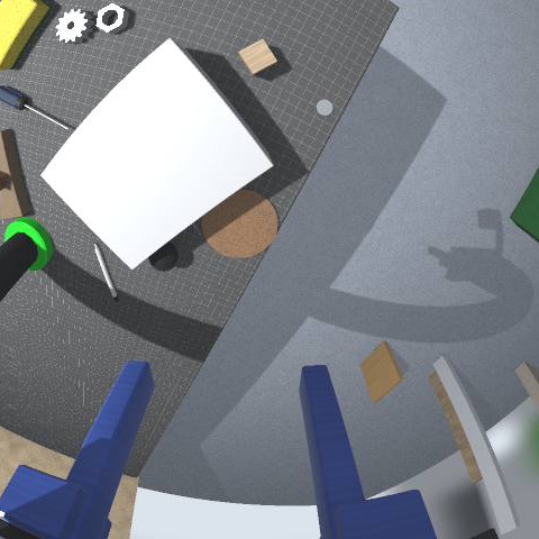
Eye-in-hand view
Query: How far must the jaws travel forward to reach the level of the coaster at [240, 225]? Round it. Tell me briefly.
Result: About 30 cm along the axis.
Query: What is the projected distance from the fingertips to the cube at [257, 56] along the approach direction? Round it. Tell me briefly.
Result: 23 cm more.
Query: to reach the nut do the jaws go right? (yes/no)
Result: No
